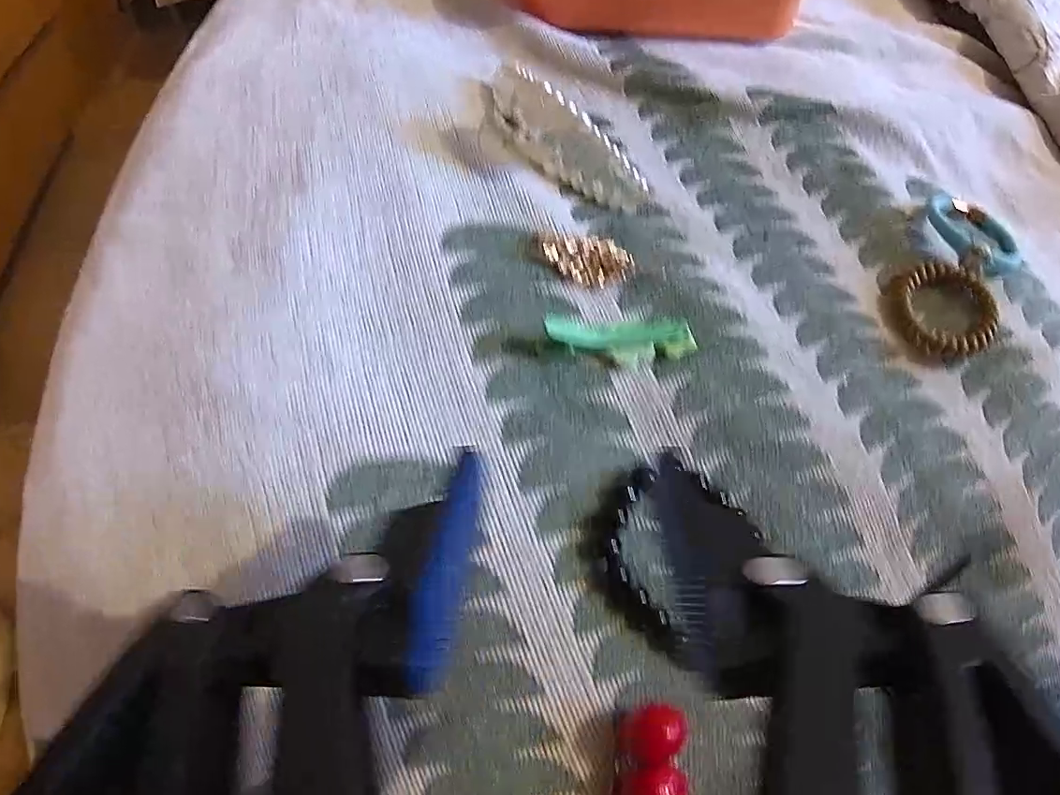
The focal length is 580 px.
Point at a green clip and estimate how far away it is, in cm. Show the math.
Location: (622, 340)
Edges: (546, 339), (697, 344)
Span in pixels = √((697 - 546)² + (344 - 339)²) = 151 px
Real span ≈ 5.8 cm
Distance from the camera = focal length × real span / span in pixels = 580 × 5.8 / 151 = 22.3 cm
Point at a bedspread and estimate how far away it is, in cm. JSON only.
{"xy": [257, 270], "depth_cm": 21.0}
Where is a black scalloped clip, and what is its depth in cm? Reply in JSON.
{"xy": [616, 554], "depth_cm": 16.9}
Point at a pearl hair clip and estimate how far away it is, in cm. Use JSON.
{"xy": [570, 143], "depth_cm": 25.7}
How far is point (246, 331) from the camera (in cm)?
19.4
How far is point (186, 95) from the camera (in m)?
0.292
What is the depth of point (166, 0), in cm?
105.4
